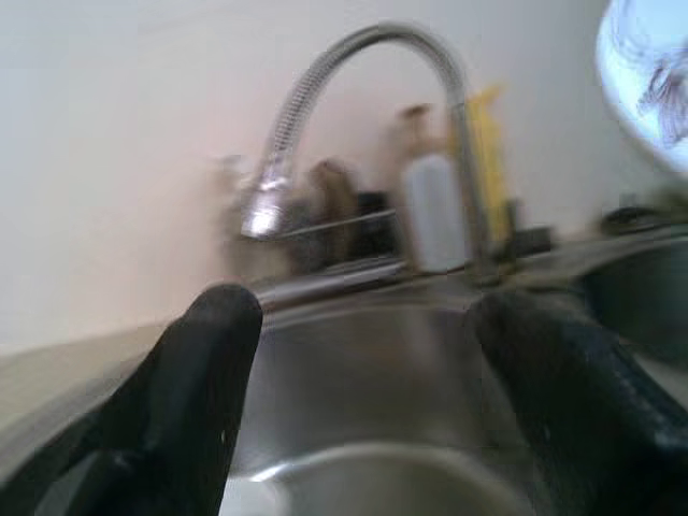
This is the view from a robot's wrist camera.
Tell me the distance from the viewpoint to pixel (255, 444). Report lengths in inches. 17 inches
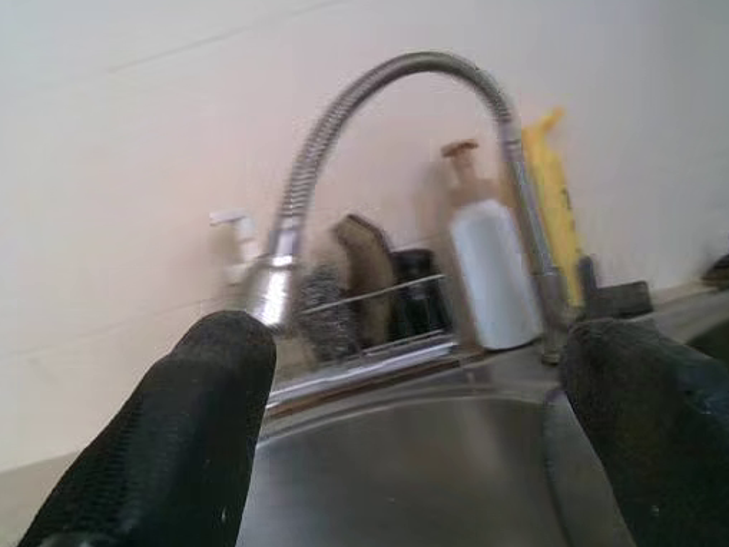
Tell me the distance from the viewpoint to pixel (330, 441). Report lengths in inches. 19 inches
